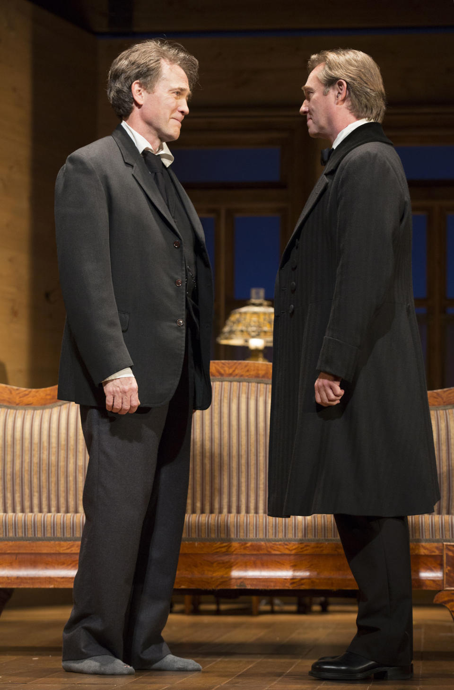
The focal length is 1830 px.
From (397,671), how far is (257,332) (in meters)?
6.34

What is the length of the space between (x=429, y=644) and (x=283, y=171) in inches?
268

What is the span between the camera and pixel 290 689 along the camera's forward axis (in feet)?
13.9

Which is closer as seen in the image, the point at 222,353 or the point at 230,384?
the point at 230,384

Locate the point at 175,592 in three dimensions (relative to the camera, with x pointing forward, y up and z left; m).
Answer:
(5.95, -0.80, 0.17)

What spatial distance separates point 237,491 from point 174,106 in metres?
1.62

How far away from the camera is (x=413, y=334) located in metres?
4.66

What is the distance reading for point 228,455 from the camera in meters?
6.26

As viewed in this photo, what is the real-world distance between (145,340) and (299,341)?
1.33ft

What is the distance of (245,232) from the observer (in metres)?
13.1

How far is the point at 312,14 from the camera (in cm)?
1198

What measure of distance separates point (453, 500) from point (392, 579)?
159cm

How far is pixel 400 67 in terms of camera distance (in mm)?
12242

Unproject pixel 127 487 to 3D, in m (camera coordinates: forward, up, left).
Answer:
(4.66, -0.36, 0.25)

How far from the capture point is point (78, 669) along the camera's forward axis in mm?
4594

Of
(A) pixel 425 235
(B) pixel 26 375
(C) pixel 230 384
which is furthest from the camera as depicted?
(A) pixel 425 235

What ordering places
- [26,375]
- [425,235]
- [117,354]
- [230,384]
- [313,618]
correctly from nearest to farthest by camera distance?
[117,354] → [230,384] → [313,618] → [26,375] → [425,235]

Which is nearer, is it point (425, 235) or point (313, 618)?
point (313, 618)

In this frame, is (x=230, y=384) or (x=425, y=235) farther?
(x=425, y=235)

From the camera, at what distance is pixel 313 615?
9344mm

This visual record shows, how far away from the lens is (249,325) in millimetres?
10812

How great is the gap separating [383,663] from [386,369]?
715 millimetres

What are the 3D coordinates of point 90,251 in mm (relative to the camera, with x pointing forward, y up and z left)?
(4629, 236, 345)
